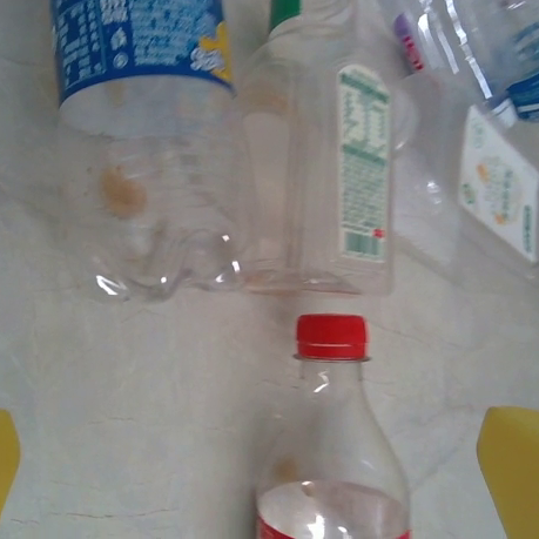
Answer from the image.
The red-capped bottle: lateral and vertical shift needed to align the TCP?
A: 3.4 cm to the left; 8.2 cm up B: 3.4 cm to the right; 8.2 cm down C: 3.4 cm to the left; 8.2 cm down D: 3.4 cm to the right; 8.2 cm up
B: 3.4 cm to the right; 8.2 cm down
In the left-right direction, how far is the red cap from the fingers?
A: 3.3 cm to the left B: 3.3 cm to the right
B: 3.3 cm to the right
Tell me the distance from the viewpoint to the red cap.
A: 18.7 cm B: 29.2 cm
A: 18.7 cm
